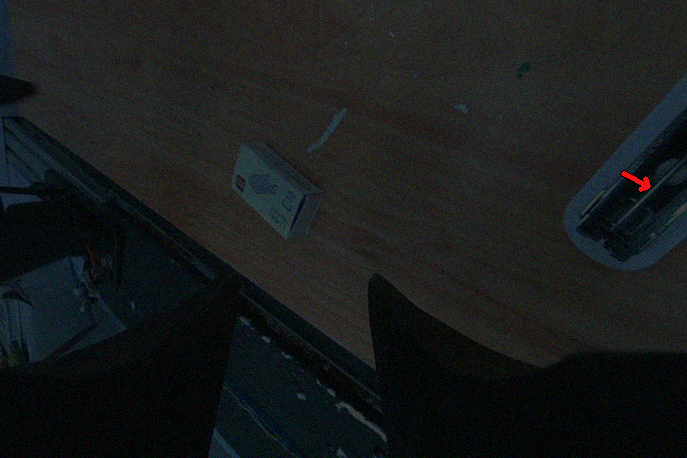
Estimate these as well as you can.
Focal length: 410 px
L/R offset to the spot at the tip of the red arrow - right: 0.095 metres
